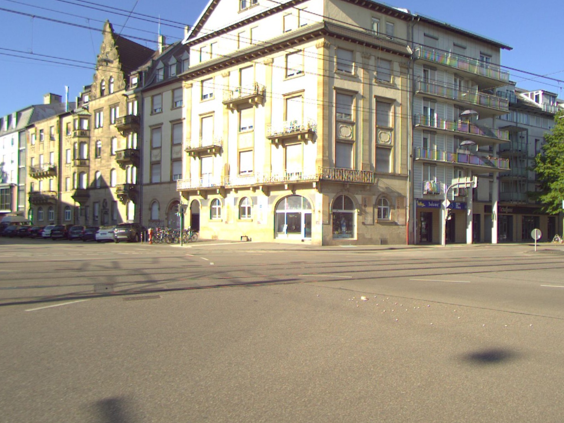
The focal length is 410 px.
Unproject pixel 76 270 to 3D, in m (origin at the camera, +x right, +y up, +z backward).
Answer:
(-5.41, -1.51, -10.89)

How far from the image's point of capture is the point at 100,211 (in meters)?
49.5

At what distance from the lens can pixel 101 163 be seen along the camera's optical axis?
49297 millimetres

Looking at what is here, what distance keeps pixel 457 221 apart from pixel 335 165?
65.7ft

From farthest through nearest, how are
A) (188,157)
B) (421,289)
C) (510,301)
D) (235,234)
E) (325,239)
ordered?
(188,157) → (235,234) → (325,239) → (421,289) → (510,301)

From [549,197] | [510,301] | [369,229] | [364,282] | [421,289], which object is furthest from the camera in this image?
[549,197]

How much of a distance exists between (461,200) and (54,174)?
167 feet

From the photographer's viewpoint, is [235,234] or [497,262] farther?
[235,234]

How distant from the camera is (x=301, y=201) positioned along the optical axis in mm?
31707

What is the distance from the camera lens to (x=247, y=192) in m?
34.7

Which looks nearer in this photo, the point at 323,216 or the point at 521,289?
the point at 521,289

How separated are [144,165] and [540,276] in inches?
1584

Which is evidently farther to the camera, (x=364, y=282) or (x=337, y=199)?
(x=337, y=199)

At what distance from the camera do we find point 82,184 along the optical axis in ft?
169

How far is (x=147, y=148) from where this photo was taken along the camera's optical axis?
144ft

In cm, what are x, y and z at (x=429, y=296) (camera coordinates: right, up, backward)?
(279, -155, -766)

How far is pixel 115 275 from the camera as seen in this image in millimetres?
10009

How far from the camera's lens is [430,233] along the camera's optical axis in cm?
4144

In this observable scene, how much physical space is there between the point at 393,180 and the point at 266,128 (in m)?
11.1

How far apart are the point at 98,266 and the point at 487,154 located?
3750 cm

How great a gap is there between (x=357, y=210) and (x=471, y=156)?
14.2 m

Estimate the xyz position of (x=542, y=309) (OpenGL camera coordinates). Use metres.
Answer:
(4.26, -1.53, -6.58)

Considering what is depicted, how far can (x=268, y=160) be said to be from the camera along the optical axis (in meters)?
33.4
